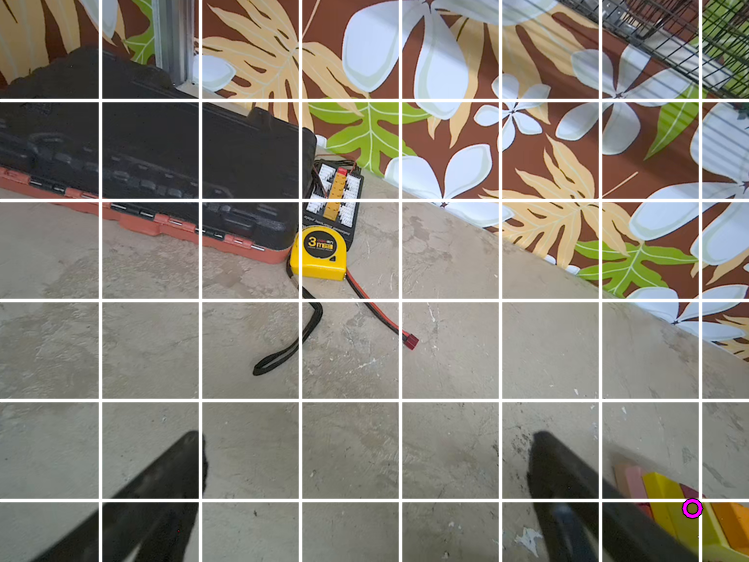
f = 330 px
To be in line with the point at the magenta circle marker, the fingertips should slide 27 cm right.
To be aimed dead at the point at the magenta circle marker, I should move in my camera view down.
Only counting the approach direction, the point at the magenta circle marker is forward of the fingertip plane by 9 cm.
